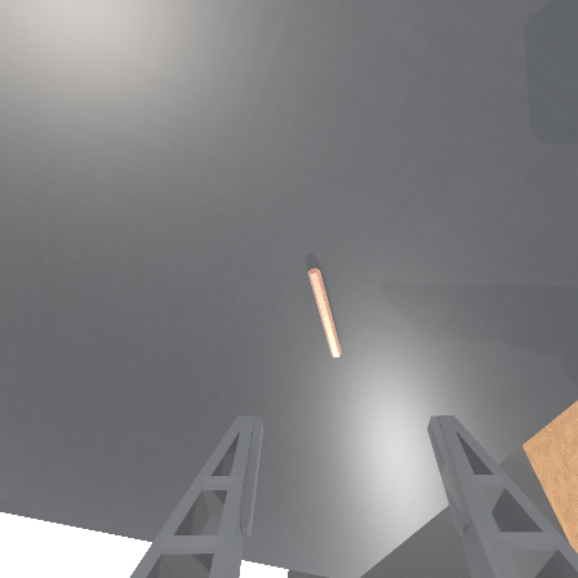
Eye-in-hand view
**Question:** How far off are the gripper fingertips from point (354, 156)?
**Answer:** About 97 millimeters.

**Question:** Relative to my fingertips, how far to the side is the driver bit at (324, 311)?
**Answer:** 3 millimeters left.

**Question:** For this frame, decide whether the end effector is aligned with point (301, 116) to within 37 millimeters.
**Answer:** No.

